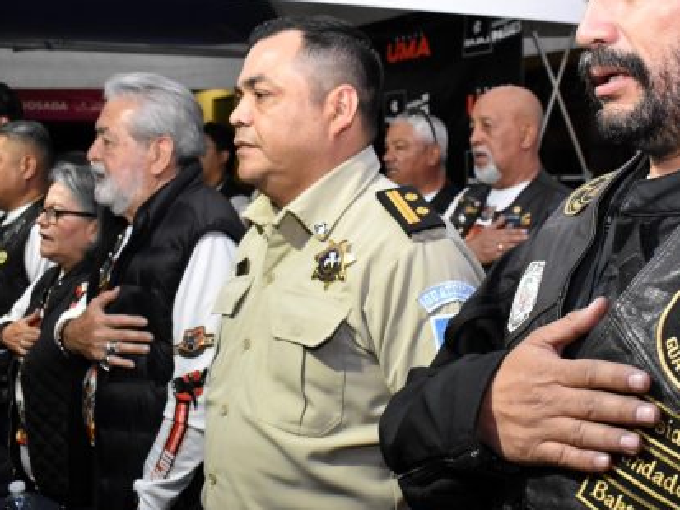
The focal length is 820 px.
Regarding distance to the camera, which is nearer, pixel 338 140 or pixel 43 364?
pixel 338 140

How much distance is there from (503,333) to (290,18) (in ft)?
4.18

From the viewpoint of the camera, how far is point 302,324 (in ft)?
6.01

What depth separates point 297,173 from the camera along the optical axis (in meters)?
2.10

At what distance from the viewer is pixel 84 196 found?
3342 millimetres

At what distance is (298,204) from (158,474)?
915mm

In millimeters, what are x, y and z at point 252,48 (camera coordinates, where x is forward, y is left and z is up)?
(2211, 235, 560)

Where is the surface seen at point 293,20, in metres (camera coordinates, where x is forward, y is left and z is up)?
(2.20, 0.12, 0.64)

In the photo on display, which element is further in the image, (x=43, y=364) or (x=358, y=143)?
(x=43, y=364)

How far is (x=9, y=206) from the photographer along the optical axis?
4.14 m

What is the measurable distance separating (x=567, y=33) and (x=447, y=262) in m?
3.79

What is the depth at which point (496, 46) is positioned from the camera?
5229 millimetres

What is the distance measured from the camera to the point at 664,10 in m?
1.03

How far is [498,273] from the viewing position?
1343 mm

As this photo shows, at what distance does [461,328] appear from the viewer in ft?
4.31

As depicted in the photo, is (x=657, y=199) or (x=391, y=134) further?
(x=391, y=134)

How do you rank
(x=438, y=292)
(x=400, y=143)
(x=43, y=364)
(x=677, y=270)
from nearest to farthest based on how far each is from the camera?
(x=677, y=270) → (x=438, y=292) → (x=43, y=364) → (x=400, y=143)

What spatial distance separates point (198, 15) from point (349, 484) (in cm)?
456

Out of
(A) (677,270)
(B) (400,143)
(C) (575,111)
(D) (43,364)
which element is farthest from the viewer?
(C) (575,111)

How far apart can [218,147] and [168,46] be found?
2.77 feet

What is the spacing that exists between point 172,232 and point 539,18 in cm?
182

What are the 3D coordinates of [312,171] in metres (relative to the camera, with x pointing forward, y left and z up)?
(2.10, 0.07, 0.21)

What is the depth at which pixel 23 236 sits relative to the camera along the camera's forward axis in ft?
13.1
